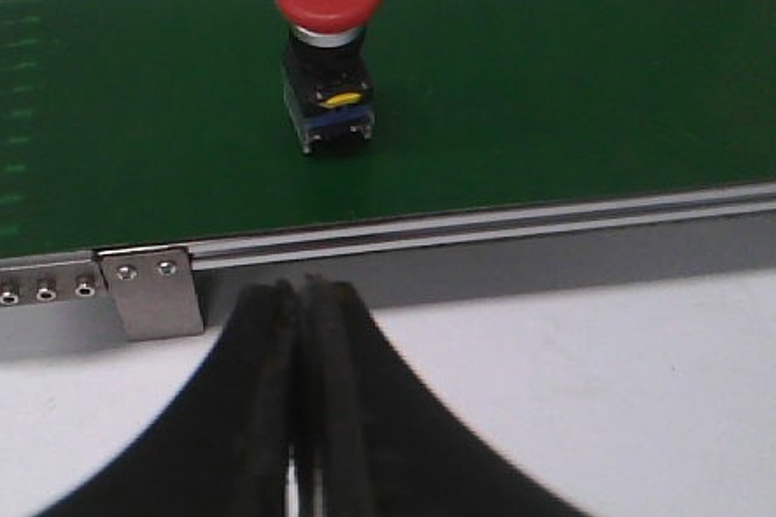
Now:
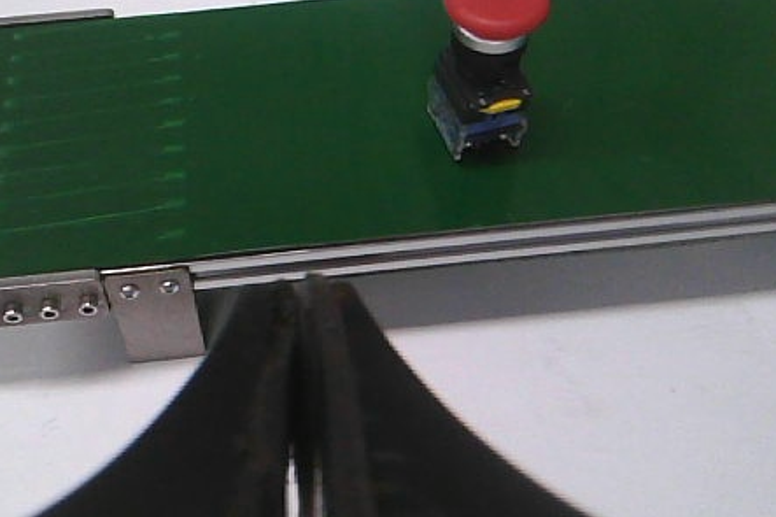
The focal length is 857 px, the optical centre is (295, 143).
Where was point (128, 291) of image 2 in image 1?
[126, 272]
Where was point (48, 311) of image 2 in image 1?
[44, 292]
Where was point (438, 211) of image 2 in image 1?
[439, 191]
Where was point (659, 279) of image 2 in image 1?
[660, 256]
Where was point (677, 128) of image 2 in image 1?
[682, 106]
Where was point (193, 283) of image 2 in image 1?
[191, 263]
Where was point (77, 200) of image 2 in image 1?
[73, 180]
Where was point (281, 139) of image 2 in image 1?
[279, 117]
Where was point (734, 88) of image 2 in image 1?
[741, 64]
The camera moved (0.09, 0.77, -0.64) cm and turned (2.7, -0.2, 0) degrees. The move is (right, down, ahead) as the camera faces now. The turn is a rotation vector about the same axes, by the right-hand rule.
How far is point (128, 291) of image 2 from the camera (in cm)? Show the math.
Same point in image 1: (126, 272)
Lens distortion: small
With the camera's turn undone = (126, 272) rotated by (-2.7, 0.2, 0) degrees = (128, 314)
Disparity in y = 314 − 291 = 23 px
Pixels from centre = 314 − 143 = 171 px
Depth = (focal length × move down − pixels from centre × move ahead) / disparity = (857 × 0.77 − 171 × (-0.64)) / 23 = (659.89 − (-109.44)) / 23 = 769.33 / 23 = 33.4 cm
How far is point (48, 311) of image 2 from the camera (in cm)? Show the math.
Same point in image 1: (44, 292)
Lens distortion: small
With the camera's turn undone = (44, 292) rotated by (-2.7, 0.2, 0) degrees = (45, 334)
Disparity in y = 334 − 311 = 23 px
Pixels from centre = 334 − 143 = 191 px
Depth = (focal length × move down − pixels from centre × move ahead) / disparity = (857 × 0.77 − 191 × (-0.64)) / 23 = (659.89 − (-122.24)) / 23 = 782.13 / 23 = 34.0 cm
